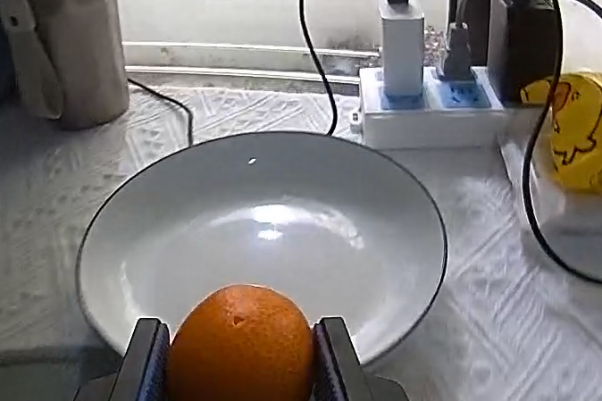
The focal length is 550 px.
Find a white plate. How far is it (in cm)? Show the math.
Location: (327, 222)
Edge pixels: (84, 236), (446, 252)
Size in pixels = √((446 - 84)² + (252 - 236)²) = 362 px
Physical size ≈ 17.9 cm
Distance from the camera = focal length · physical size / size in pixels = 550 · 17.9 / 362 = 27.2 cm
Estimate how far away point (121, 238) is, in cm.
28.8
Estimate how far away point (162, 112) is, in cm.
42.7
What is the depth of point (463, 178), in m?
0.320
